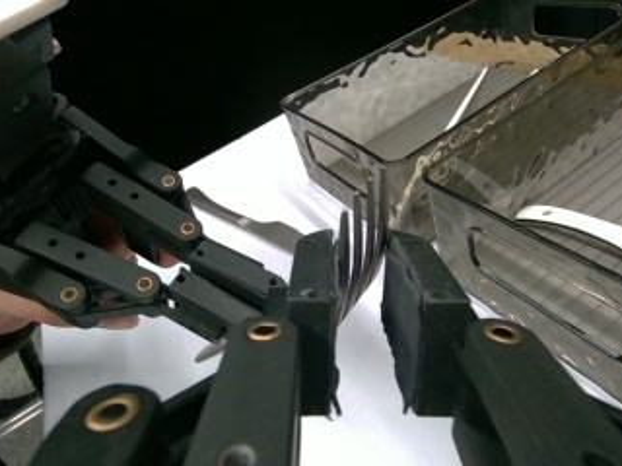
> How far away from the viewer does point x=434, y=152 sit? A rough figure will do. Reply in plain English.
Point x=434, y=152 lies at roughly 24 centimeters from the camera.
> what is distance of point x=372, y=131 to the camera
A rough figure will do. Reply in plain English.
Point x=372, y=131 is at a depth of 41 centimeters.
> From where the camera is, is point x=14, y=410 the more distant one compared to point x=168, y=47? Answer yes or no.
Yes
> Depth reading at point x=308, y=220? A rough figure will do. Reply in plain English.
The estimated depth of point x=308, y=220 from the camera is 35 centimeters.
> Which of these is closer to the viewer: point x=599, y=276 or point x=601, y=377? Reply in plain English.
Between point x=599, y=276 and point x=601, y=377, the one that comes first in depth is point x=599, y=276.
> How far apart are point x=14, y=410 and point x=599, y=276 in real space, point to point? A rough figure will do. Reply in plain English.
The straight-line distance between point x=14, y=410 and point x=599, y=276 is 147 centimeters.
